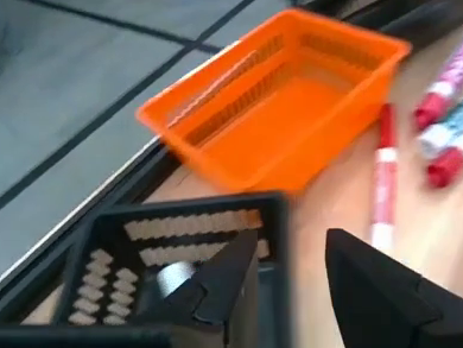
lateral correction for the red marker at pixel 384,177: right
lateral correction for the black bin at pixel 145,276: left
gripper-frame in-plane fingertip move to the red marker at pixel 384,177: right by 6.8 centimeters, then down by 2.6 centimeters
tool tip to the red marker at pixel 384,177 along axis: 13.5 centimeters
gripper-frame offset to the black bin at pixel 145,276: left by 7.9 centimeters, then down by 7.6 centimeters, then forward by 10.0 centimeters
